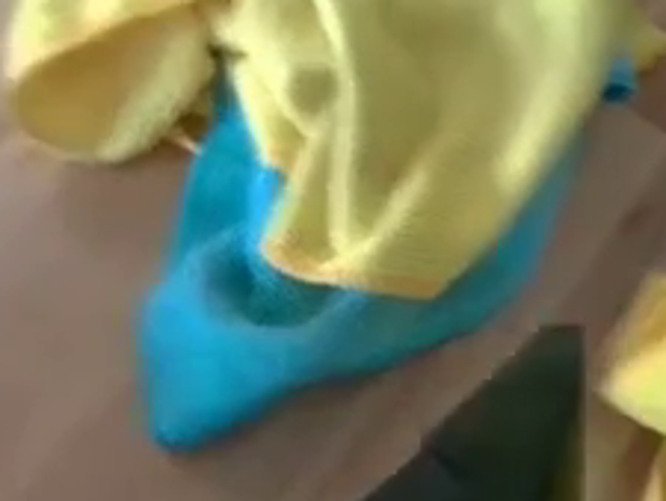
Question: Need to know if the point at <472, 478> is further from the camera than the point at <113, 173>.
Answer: No.

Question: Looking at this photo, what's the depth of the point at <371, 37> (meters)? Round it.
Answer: The point at <371, 37> sits about 0.30 meters away.

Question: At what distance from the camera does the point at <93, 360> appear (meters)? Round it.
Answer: Roughly 0.31 meters.

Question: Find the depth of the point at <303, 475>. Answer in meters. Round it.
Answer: Its depth is about 0.29 meters.

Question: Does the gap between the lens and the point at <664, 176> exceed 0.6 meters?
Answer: No.

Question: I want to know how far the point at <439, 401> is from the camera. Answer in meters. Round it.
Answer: The depth is 0.31 meters.

